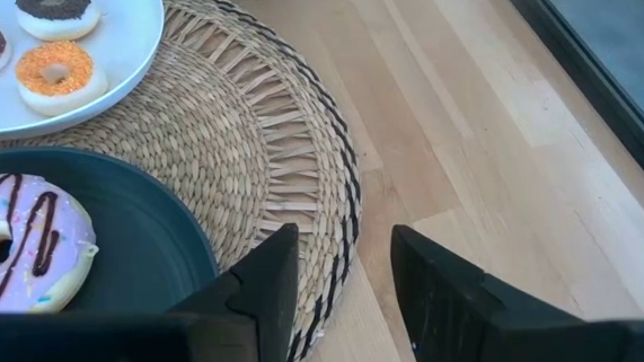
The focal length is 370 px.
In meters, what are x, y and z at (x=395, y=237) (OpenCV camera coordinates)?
(0.020, 0.016, 0.103)

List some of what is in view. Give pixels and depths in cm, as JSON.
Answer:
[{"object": "black plate", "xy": [156, 238], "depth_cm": 20.9}, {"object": "pink donut", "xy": [15, 249], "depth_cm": 16.7}, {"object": "woven mat", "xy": [257, 153], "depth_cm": 25.9}]

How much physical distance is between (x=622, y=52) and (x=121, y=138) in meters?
2.559

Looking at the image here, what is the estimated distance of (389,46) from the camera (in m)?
0.344

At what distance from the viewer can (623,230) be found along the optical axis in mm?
300

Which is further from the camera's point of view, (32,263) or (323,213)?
(323,213)

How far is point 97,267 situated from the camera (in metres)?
0.200

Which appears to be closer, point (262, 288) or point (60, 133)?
point (262, 288)

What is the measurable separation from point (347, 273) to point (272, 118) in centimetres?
12.6

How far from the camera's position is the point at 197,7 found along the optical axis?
1.027ft

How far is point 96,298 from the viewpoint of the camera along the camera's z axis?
194 mm

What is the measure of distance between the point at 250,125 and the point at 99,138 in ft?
0.331

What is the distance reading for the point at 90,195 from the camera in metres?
0.210

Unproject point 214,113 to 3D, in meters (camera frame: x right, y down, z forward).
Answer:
(-0.078, -0.050, 0.268)

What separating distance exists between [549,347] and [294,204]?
207mm

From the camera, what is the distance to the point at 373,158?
0.284 m

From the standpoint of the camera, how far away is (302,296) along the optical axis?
0.729 feet

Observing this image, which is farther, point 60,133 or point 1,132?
point 60,133
